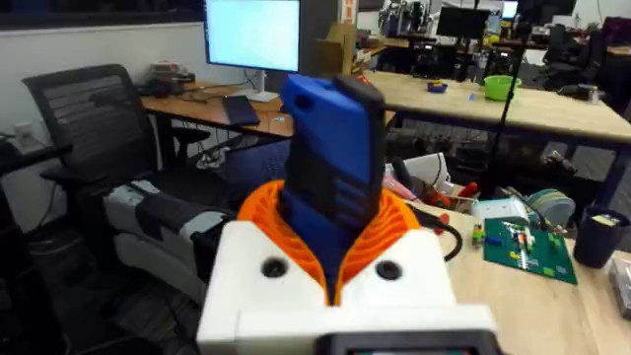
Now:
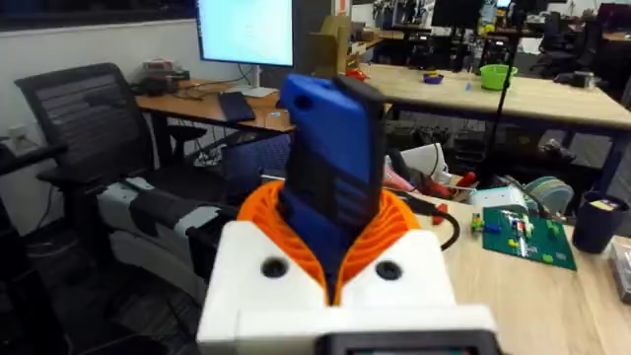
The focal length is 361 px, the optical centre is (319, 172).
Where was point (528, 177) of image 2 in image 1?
[531, 189]
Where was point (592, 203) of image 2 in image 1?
[593, 218]
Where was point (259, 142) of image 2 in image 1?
[263, 146]
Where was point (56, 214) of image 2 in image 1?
[59, 212]
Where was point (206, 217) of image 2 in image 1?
[211, 222]
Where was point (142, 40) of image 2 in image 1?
[149, 42]
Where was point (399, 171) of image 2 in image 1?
[401, 179]
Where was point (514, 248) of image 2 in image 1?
[515, 261]
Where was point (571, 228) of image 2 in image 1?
[572, 241]
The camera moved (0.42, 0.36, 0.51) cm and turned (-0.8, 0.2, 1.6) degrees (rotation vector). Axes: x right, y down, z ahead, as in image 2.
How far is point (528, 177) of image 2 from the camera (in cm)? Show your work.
In image 1: (531, 189)
Lens distortion: small
With the camera's turn undone = (531, 189) rotated by (0.8, -0.2, -1.6) degrees = (530, 178)
Parallax in x = 530 - 528 = 2 px, too small to triangulate
Depth by eye ≈ 212.6 cm
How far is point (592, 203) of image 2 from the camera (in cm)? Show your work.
In image 1: (593, 218)
Lens distortion: small
With the camera's turn undone = (593, 218) rotated by (0.8, -0.2, -1.6) degrees = (592, 205)
Parallax in y = 205 - 203 = 2 px, too small to triangulate
Depth by eye ≈ 67.6 cm
